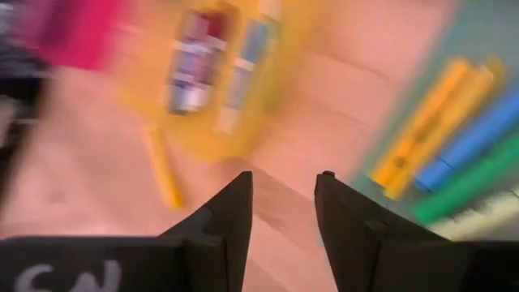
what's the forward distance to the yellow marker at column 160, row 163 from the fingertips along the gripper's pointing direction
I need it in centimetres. 23.9cm
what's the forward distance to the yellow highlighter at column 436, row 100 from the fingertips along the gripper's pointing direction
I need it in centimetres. 12.0cm
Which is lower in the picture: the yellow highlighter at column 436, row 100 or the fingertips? The fingertips
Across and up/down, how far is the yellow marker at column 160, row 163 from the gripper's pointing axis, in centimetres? Left 14.7cm and down 9.8cm
